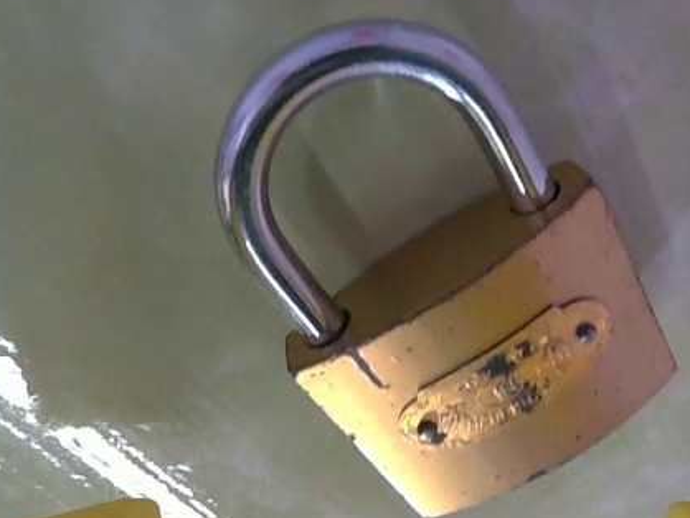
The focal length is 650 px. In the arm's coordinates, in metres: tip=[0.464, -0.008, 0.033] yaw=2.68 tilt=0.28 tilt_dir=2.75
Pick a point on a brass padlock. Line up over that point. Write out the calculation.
Brass padlock: at (497, 343)
Spot straight below the gripper: (407, 479)
Gap right in the picture ≈ 0.011 m
Gap up in the picture ≈ 0.025 m
Picture right, in the arm's axes = (cos(yaw), sin(yaw)) = (cos(2.68), sin(2.68)) = (-0.895, 0.445)
Picture up, in the arm's axes = (-sin(yaw), cos(yaw)) = (-0.445, -0.895)
Move = gap right * picture right + gap up * picture up = 0.011 * (-0.895, 0.445) + 0.025 * (-0.445, -0.895) = (-0.021, -0.017) m
Target = tip + move = (0.464, -0.008) + (-0.021, -0.017) = (0.443, -0.025) m
Length of the move = sqrt((-0.021)^2 + (-0.017)^2) = 0.027 m
Already lined up (within 0.02 m)? 0.027 >= 0.02, so no
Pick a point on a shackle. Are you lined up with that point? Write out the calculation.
Shackle: at (355, 50)
Spot straight below the gripper: (407, 479)
Gap right in the picture ≈ -0.005 m
Gap up in the picture ≈ 0.061 m
Picture right, in the arm's axes = (cos(yaw), sin(yaw)) = (cos(2.68), sin(2.68)) = (-0.895, 0.445)
Picture up, in the arm's axes = (-sin(yaw), cos(yaw)) = (-0.445, -0.895)
Move = gap right * picture right + gap up * picture up = -0.005 * (-0.895, 0.445) + 0.061 * (-0.445, -0.895) = (-0.023, -0.057) m
Target = tip + move = (0.464, -0.008) + (-0.023, -0.057) = (0.441, -0.065) m
Length of the move = sqrt((-0.023)^2 + (-0.057)^2) = 0.061 m
Lined up (within 0.02 m)? 0.061 >= 0.02, so no
